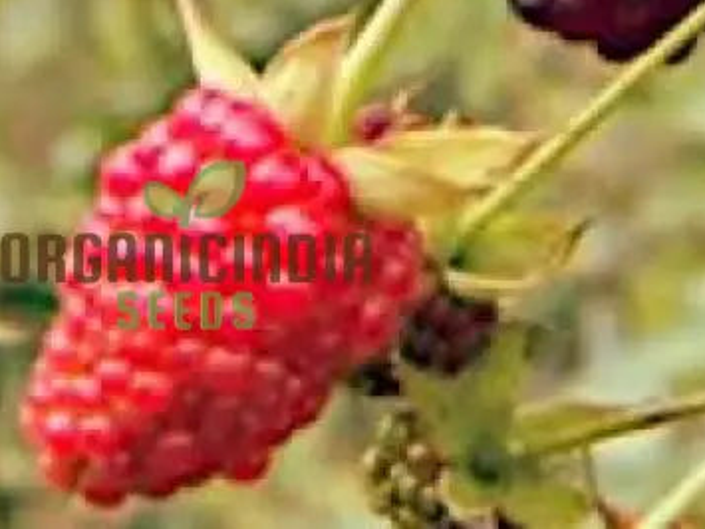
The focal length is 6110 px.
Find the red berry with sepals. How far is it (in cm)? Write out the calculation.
Pixel: (211, 309)
Endpoints: (64, 488), (330, 158)
Span in pixels = sqrt((330 - 64)^2 + (488 - 158)^2) = 424 px
Real span ≈ 2.2 cm
Distance from the camera = focal length * real span / span in pixels = 6110 * 2.2 / 424 = 31.7 cm
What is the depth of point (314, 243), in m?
0.309
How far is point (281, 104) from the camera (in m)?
0.314
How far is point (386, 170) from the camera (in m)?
0.311
